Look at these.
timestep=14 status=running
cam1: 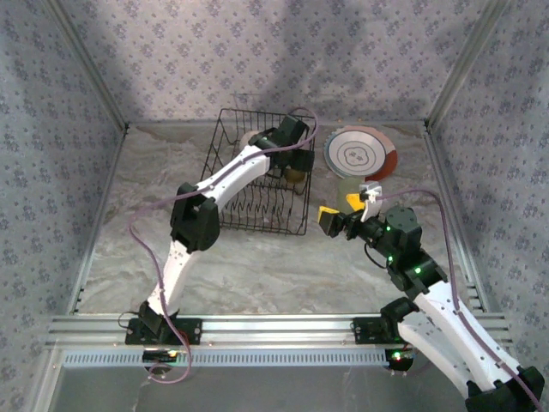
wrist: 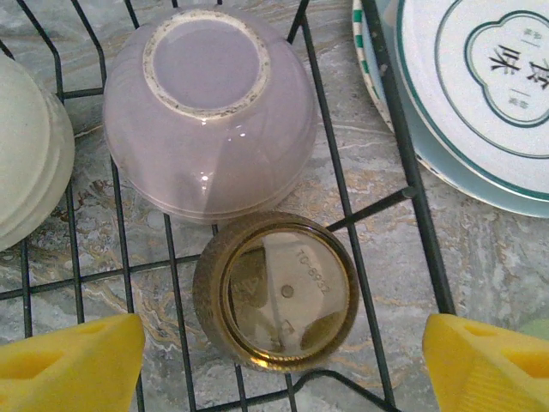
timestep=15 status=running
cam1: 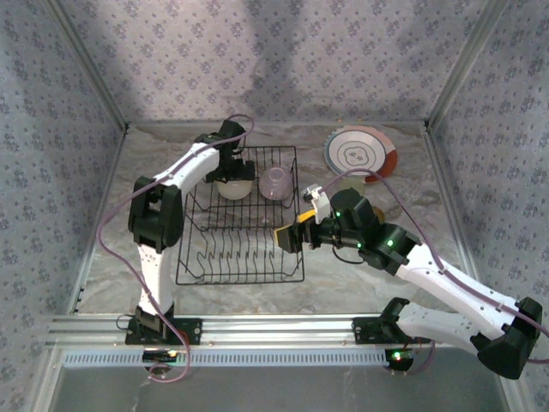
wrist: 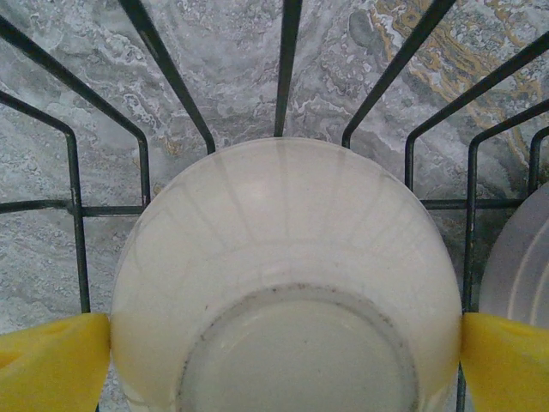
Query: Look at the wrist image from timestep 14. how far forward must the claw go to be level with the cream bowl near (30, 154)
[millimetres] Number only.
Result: 81
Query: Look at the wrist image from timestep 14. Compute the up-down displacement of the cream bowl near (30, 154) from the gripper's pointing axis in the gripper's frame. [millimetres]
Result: up by 26
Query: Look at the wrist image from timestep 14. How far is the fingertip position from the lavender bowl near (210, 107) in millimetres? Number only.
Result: 89
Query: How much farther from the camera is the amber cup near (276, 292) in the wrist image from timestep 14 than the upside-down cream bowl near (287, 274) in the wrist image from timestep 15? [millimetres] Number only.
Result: 40
